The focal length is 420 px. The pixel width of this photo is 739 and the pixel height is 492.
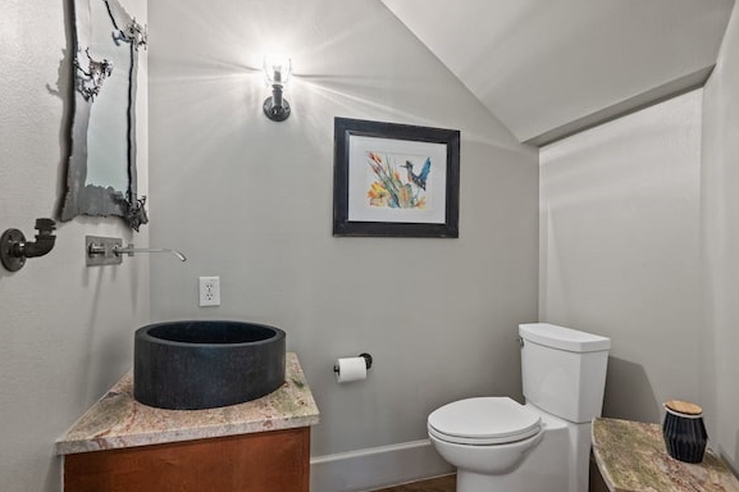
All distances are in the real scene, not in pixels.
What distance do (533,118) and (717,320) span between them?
1.25 metres

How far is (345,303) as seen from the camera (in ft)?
6.73

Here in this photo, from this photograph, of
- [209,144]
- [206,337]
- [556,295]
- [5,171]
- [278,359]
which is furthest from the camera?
[556,295]

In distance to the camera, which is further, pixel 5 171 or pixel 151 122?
pixel 151 122

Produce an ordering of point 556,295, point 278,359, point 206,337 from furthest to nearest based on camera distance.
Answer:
point 556,295 → point 206,337 → point 278,359

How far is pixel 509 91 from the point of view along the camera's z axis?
6.94ft

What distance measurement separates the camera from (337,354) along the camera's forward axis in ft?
6.67

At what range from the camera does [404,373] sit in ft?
7.00

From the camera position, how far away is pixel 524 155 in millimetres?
2372

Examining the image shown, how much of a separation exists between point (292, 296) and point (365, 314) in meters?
0.37

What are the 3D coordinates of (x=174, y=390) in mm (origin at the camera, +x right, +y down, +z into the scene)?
(-521, 387, 1130)

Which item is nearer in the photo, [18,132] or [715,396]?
[18,132]

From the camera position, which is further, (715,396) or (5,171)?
(715,396)

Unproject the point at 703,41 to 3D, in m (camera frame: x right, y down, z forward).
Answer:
(1.13, -0.69, 1.38)

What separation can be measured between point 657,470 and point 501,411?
699 mm

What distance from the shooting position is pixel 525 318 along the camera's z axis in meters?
2.34

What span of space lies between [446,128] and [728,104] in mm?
1189

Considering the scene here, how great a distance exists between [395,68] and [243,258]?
47.8 inches

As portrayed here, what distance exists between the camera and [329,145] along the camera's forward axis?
2030 millimetres

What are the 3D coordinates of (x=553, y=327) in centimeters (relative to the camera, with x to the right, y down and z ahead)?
(91, 40, 202)

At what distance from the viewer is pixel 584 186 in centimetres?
206

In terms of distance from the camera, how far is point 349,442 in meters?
2.04

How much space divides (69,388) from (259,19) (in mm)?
1675
